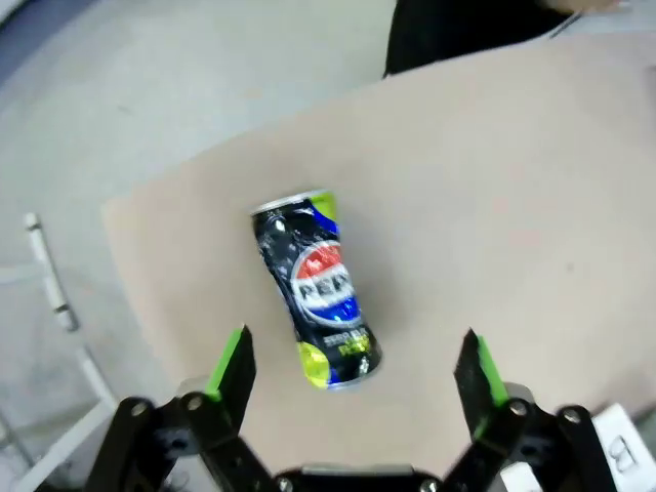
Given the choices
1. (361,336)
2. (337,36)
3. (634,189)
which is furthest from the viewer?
(337,36)

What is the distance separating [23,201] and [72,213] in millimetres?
303

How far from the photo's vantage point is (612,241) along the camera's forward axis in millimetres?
239

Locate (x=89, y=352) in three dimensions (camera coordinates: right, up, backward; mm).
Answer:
(-894, -378, -1161)

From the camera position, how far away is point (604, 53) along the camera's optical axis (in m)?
0.222

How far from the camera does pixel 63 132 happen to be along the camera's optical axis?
1076 millimetres

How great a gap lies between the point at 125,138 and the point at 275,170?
3.586 ft

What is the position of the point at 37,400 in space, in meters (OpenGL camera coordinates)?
(-1.310, -0.671, -1.208)

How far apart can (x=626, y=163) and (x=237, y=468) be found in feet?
1.100

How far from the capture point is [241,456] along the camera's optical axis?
0.077 meters

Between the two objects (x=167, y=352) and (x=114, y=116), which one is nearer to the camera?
(x=167, y=352)

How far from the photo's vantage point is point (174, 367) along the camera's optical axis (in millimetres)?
260

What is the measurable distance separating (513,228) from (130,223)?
27.8cm

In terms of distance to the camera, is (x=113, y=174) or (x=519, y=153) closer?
(x=519, y=153)

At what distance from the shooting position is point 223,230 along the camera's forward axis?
0.248 metres

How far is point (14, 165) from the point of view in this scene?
1.096 m

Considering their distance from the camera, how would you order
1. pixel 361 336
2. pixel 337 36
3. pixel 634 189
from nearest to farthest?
pixel 361 336 < pixel 634 189 < pixel 337 36

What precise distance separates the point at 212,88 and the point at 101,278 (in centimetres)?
74.0

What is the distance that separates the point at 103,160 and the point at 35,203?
1.252 ft

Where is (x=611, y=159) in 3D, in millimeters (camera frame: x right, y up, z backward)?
(229, 74, -232)

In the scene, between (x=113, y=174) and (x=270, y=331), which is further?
(x=113, y=174)

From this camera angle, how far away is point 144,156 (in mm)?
1075

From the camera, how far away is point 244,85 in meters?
1.041
